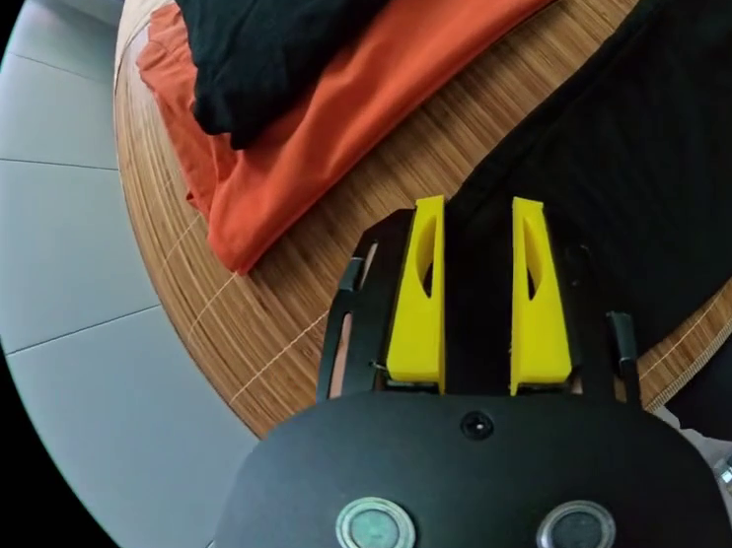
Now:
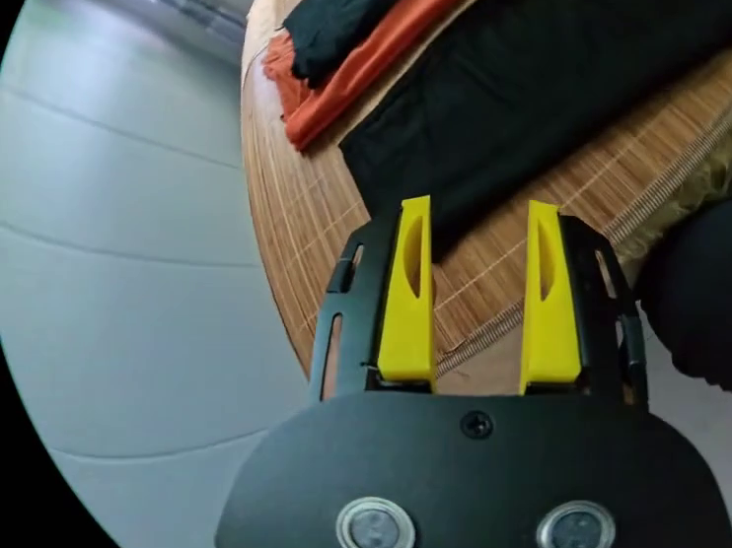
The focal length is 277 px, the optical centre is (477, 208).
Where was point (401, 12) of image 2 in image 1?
[418, 13]
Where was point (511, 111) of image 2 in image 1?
[631, 266]
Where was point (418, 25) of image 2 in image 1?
[463, 56]
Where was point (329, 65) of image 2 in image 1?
[276, 107]
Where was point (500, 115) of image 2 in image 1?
[619, 271]
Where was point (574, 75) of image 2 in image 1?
[690, 222]
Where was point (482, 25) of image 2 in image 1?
[588, 103]
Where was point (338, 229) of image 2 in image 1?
hidden
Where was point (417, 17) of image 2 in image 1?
[464, 40]
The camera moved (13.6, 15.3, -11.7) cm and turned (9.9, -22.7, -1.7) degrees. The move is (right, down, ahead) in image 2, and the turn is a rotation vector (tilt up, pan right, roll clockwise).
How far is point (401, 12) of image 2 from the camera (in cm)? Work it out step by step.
Same point in image 1: (418, 13)
Lens distortion: too large to triangulate
Depth by eye ≈ 31.0 cm
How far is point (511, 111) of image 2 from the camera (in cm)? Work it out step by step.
Same point in image 1: (631, 266)
Lens distortion: too large to triangulate
Depth by eye ≈ 22.8 cm
